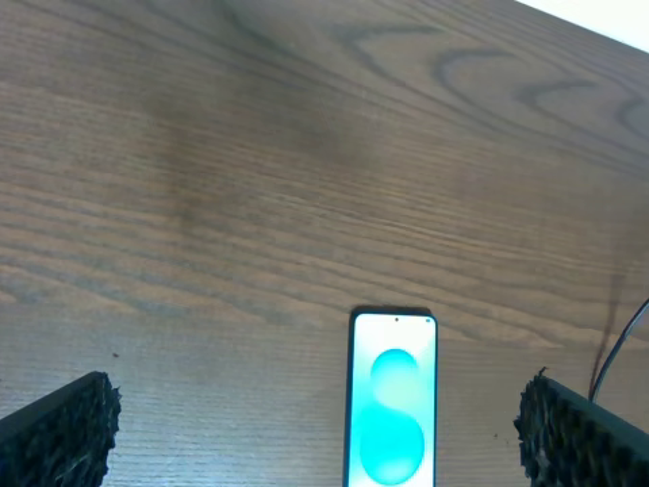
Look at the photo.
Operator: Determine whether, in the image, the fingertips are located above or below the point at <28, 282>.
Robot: The fingertips appear below the point at <28, 282> in the image.
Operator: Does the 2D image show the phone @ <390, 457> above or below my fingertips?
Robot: The phone @ <390, 457> appears below the fingertips in the 2D image.
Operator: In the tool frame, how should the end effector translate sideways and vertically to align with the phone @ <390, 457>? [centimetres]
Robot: The alignment correction needed for the phone @ <390, 457> in the gripper's own frame is 5.2 cm to the right and 22.3 cm down.
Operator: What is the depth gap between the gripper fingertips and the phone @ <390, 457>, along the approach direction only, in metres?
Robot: Along where the gripper points, the separation between its tips and the phone @ <390, 457> is 0.158 m.
